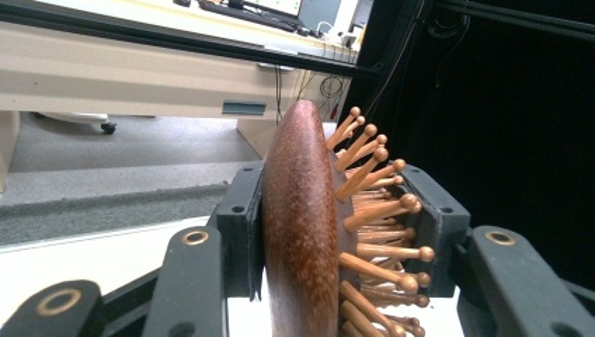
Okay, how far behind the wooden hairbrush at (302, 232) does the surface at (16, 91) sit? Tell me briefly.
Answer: The surface at (16, 91) sits 909 millimetres further back.
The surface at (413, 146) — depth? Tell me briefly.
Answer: 1428 millimetres from the camera.
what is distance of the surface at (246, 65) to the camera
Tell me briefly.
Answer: Approximately 1308 millimetres.
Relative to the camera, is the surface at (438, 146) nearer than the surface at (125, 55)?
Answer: no
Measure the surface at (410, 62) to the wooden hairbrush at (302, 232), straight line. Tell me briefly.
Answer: Close to 1354 millimetres.
